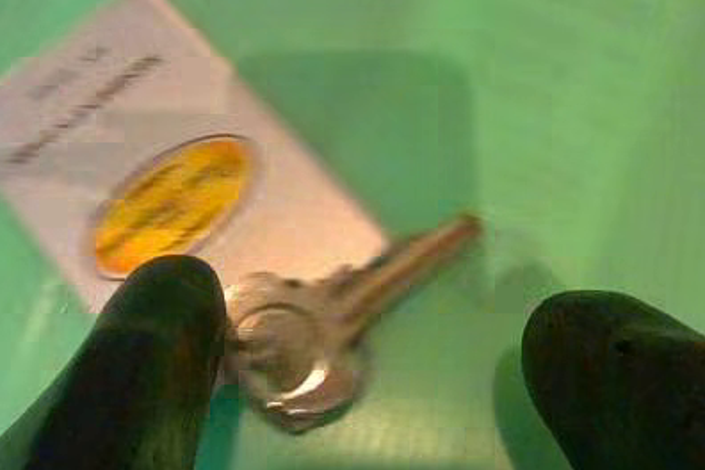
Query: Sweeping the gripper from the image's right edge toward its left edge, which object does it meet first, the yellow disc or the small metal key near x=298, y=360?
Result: The small metal key
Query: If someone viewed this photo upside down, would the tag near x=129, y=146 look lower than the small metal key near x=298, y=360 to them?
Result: Yes
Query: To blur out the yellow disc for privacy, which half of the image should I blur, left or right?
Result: Left
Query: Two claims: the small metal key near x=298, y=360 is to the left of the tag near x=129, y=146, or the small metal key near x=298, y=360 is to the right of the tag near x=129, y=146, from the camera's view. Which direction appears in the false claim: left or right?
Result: Left
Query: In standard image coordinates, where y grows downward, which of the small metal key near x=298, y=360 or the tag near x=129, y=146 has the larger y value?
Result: The small metal key
